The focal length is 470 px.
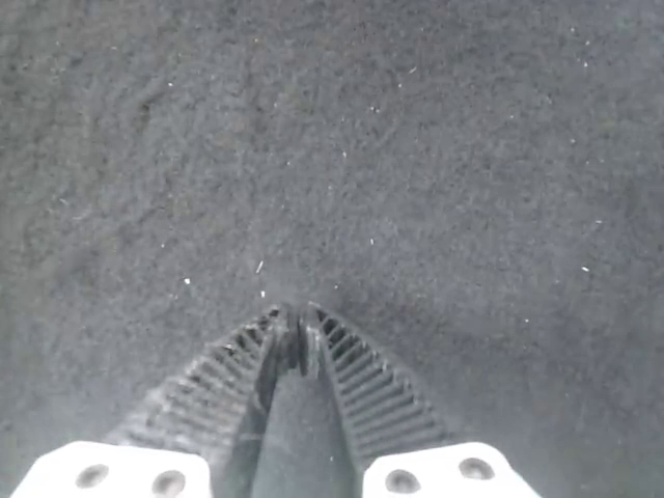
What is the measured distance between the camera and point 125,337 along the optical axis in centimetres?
14.2

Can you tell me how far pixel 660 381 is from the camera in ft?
0.471

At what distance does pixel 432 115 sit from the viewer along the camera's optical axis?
0.481 ft

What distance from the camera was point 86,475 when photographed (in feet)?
0.237

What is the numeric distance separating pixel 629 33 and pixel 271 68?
0.110 meters

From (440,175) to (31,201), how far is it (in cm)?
12.7

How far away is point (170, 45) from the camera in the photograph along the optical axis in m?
0.150

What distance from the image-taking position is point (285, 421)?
0.143 m

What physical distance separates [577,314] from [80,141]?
0.534ft

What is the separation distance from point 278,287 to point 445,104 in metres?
0.077

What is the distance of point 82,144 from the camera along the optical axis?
149 mm

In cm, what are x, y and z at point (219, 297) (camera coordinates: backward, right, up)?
(-14.3, -3.2, -1.7)

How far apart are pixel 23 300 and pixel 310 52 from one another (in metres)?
0.117

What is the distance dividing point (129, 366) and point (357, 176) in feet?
0.293

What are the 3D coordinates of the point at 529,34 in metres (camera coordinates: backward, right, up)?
(-0.144, 0.062, 0.063)

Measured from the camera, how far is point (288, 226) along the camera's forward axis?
14.4 cm

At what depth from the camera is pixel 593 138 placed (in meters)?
0.145

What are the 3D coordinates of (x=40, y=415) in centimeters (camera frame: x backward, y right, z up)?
(-14.1, -8.5, -5.2)
